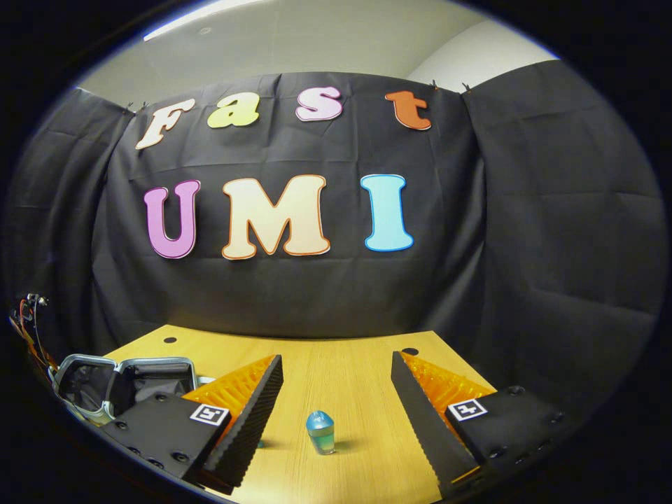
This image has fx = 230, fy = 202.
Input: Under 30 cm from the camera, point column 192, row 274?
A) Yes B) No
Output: B)
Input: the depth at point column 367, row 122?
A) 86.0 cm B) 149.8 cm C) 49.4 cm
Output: A)
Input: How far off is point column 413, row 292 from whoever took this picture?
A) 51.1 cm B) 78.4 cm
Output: B)
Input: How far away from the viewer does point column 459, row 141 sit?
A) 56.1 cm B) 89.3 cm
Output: B)
